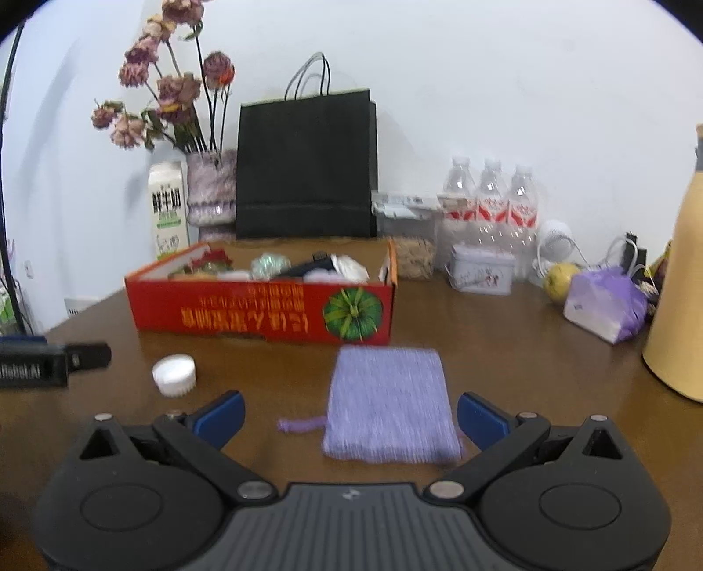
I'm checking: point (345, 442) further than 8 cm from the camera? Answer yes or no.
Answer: Yes.
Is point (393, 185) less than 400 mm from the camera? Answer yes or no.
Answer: No.
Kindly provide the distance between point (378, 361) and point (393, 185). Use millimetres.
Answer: 419 mm.
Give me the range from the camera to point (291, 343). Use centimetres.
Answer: 33.9 cm.
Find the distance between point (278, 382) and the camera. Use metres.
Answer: 0.273 m.
